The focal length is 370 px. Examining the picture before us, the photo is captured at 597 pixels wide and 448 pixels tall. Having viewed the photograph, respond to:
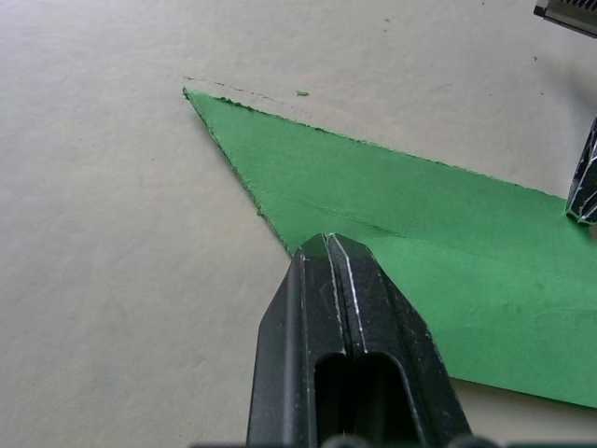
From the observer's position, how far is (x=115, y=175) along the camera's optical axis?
108mm

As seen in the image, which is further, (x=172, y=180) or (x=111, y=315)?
(x=172, y=180)

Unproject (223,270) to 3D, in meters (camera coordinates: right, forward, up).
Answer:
(-0.020, 0.100, -0.013)

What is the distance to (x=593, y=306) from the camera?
10.8cm

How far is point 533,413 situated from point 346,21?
0.524 feet

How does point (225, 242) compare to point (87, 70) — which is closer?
point (225, 242)

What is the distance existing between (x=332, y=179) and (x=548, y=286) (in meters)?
0.072

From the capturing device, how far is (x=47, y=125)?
11.2 centimetres

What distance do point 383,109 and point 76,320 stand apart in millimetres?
120

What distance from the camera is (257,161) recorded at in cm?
11.5

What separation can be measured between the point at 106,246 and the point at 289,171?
0.056m

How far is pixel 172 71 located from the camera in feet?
0.429

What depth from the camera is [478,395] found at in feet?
0.303

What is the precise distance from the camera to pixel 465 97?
0.150m

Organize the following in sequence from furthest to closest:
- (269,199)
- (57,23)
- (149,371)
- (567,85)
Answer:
(567,85) → (57,23) → (269,199) → (149,371)

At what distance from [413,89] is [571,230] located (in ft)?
0.252

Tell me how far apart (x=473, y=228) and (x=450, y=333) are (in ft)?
0.119

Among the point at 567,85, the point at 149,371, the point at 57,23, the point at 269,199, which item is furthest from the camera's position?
the point at 567,85

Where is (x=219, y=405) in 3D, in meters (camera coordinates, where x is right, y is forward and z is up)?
(-0.018, 0.084, -0.042)

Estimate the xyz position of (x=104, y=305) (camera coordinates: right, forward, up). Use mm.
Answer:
(-48, 90, -21)

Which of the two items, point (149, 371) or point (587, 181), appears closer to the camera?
point (149, 371)

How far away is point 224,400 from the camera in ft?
0.277

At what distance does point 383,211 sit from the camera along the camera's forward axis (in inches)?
4.36
